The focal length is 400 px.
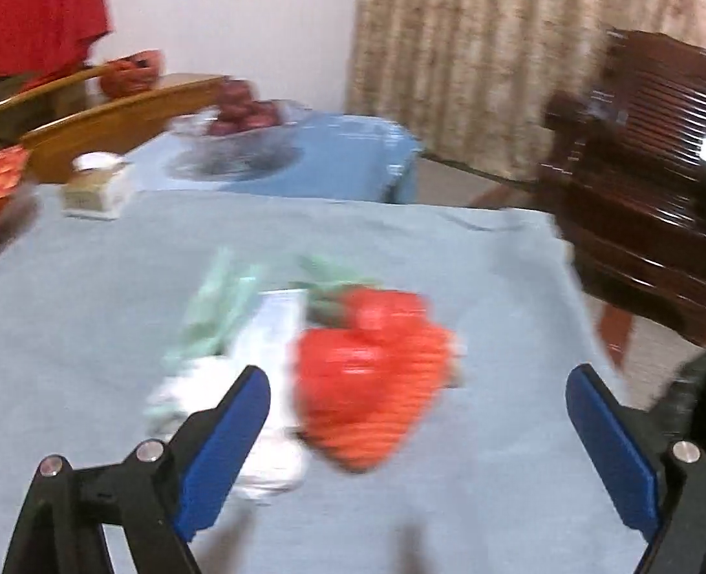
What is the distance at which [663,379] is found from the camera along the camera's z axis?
861 millimetres

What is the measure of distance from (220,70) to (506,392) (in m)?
1.962

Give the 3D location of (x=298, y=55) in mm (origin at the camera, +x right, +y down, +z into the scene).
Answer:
(-359, -1301, 1993)

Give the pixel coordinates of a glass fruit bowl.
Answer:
(240, 126)

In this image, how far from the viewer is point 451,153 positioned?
2.206m

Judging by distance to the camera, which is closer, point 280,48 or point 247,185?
point 247,185

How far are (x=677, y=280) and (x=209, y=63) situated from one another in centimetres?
213.2

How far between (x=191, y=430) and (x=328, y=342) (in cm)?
13.3

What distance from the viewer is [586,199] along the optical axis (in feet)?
3.551

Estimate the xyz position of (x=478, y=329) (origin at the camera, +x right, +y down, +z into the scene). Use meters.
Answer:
(0.110, 0.038, 0.340)

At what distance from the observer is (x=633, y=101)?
1260 mm

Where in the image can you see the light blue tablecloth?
(60,332)

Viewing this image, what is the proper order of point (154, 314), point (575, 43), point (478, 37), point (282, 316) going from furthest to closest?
point (478, 37) > point (575, 43) > point (154, 314) > point (282, 316)

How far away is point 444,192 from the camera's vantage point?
6.122ft

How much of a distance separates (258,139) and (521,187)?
1.788 m

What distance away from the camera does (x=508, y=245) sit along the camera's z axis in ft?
1.393

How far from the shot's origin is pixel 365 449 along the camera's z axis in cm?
22.0

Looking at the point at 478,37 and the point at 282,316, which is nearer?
the point at 282,316

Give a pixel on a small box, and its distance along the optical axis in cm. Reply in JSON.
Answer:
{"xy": [95, 181], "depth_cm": 48.6}

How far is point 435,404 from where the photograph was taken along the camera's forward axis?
27.8 centimetres
